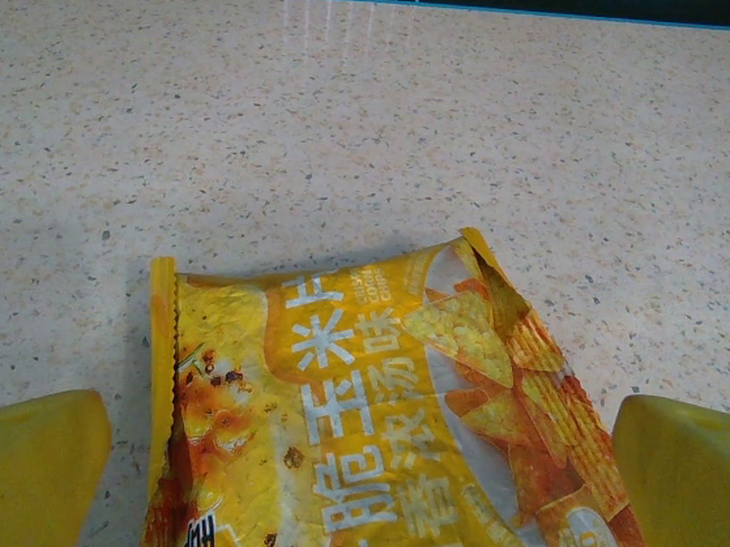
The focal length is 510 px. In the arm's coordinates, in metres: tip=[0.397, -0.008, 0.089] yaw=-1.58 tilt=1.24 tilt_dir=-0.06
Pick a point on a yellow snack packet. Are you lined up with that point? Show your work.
Yellow snack packet: at (365, 406)
Going straight down, the gripper lands at: (342, 477)
Offset right in the image ≈ 0.005 m
Offset up in the image ≈ 0.017 m
Image right, in the arm's axes = (cos(yaw), sin(yaw)) = (cos(-1.58), sin(-1.58)) = (-0.009, -1.000)
Image up, in the arm's axes = (-sin(yaw), cos(yaw)) = (1.000, -0.009)
Move = offset right × image right + offset up × image up = 0.005 × (-0.009, -1.000) + 0.017 × (1.000, -0.009) = (0.017, -0.005) m
Target = tip + move = (0.397, -0.008) + (0.017, -0.005) = (0.414, -0.013) m
Length of the move = √(0.017² + (-0.005)²) = 0.018 m
Lined up (within 0.02 m)? 0.018 < 0.02, so yes
